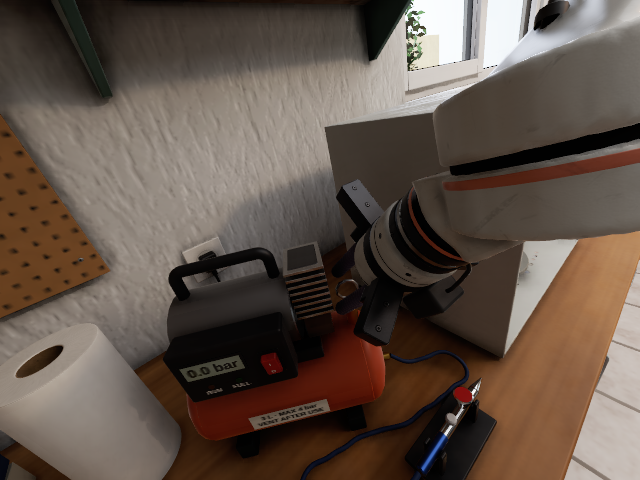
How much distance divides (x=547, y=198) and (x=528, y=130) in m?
0.02

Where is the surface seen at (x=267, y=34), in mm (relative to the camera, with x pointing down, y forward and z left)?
(-449, 561, 115)

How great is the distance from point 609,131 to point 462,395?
1.095 ft

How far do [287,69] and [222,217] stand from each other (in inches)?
15.02

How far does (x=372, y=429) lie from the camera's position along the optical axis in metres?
0.37

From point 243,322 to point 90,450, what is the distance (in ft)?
0.80

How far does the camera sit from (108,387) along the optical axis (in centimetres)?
30.7

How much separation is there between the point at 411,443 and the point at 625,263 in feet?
1.95

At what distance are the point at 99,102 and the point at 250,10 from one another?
34.7 centimetres

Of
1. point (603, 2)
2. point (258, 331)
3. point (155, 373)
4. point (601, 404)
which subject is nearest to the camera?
point (603, 2)

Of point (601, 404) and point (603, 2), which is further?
point (601, 404)

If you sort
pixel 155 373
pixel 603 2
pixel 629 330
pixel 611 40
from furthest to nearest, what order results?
pixel 629 330 → pixel 155 373 → pixel 603 2 → pixel 611 40

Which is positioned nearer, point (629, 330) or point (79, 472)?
point (79, 472)

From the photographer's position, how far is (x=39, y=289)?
1.384ft

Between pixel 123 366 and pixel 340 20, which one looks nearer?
pixel 123 366

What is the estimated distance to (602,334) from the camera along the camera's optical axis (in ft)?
1.37

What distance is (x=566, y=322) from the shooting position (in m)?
0.45

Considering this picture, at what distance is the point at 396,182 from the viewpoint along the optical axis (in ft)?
1.38

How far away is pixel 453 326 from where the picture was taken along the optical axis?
1.519 feet

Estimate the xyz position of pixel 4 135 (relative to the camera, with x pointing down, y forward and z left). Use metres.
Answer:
(-0.147, 0.361, 0.443)

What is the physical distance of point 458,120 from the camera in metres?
0.10

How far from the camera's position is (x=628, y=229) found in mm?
81

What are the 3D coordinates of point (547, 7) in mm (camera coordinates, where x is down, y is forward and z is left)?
(-109, 120, -106)
